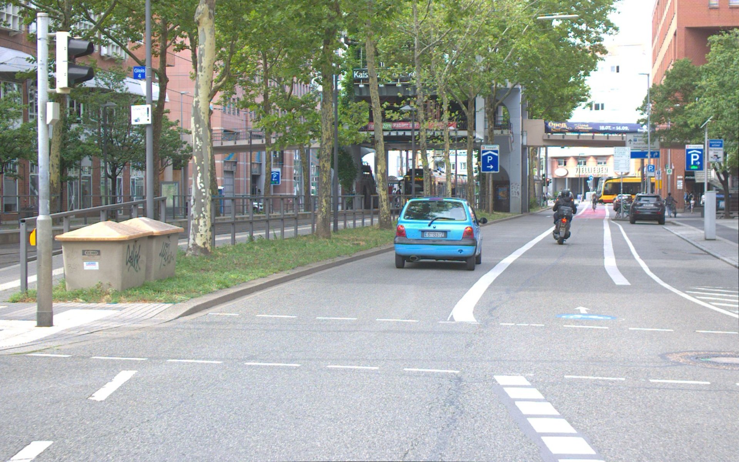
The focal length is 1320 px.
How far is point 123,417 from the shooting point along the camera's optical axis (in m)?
8.85

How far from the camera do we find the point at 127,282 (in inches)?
676

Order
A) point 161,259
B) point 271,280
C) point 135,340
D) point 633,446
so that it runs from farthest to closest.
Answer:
point 271,280 → point 161,259 → point 135,340 → point 633,446

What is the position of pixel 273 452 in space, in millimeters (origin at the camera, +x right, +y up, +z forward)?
(-550, -1325, 7784)

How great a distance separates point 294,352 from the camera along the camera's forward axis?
12.5m

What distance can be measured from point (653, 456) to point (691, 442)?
0.69m

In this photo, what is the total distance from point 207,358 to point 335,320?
3.62 metres

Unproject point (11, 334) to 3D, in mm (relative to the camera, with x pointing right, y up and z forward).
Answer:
(-3589, -1084, 13312)

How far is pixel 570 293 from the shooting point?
19.9 meters

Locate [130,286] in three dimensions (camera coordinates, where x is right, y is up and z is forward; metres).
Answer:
(-3.08, -0.78, 17.15)

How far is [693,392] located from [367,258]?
17.8m

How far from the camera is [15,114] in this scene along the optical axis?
64.4 metres

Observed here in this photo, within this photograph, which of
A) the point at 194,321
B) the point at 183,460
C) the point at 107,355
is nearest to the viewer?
the point at 183,460

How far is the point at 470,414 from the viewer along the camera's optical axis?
929cm

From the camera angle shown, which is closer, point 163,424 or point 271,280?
point 163,424

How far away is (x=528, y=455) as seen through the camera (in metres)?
7.80

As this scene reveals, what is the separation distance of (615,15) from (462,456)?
2935 inches

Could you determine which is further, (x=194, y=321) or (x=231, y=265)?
(x=231, y=265)

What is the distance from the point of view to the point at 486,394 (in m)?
10.2

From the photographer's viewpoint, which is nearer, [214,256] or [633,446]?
[633,446]

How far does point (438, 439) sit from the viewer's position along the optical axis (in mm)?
8393

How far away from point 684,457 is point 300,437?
2330mm

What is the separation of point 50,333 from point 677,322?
24.2 feet
